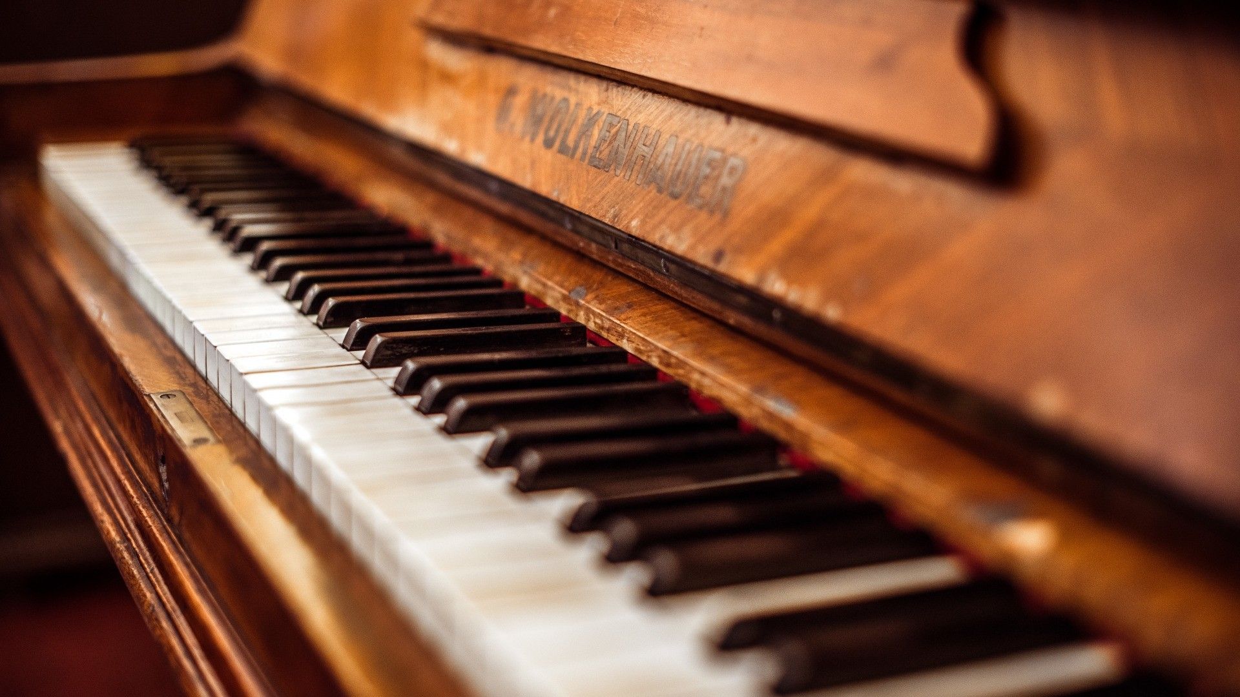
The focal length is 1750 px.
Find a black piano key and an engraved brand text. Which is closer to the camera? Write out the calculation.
Black piano key: pixel (907, 649), depth ≈ 51.3 cm
Engraved brand text: pixel (624, 149), depth ≈ 77.7 cm
Depths: 51.3 < 77.7
Closer to the camera: black piano key
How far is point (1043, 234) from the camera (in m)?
0.570
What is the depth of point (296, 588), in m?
0.595
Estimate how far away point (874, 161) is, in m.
0.639
